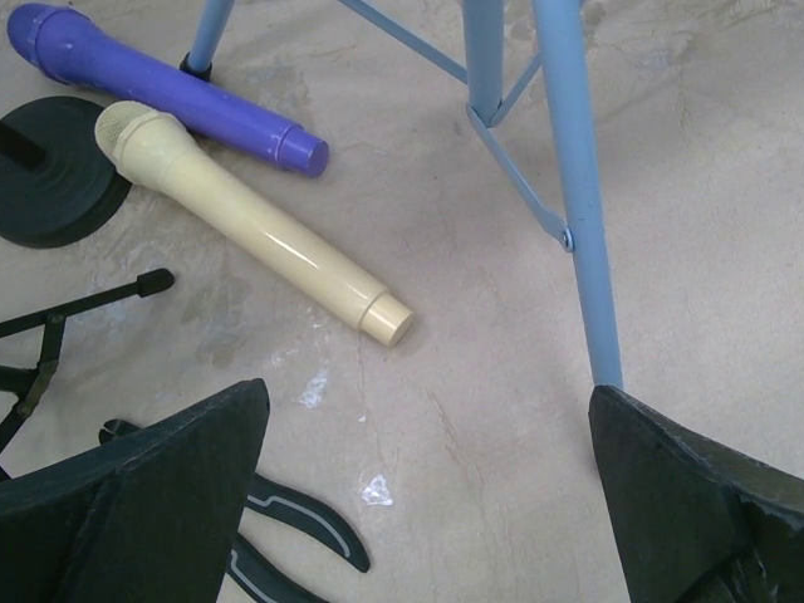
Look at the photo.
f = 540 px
[request] Which side edge, right or left, could the round-base mic holder at pixel (45, 204) reach with the shorter sideways trip? Format: JSON
[reply] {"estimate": "left"}
[request] Which way should the wrist camera pan, right or left, to push the round-base mic holder at pixel (45, 204) out of the image soonest? Format: JSON
[reply] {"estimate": "right"}
[request] If I crop the image to keep only what lies right of the gripper, will the purple microphone at pixel (57, 38) still be in the crop? Format: JSON
[reply] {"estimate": "no"}
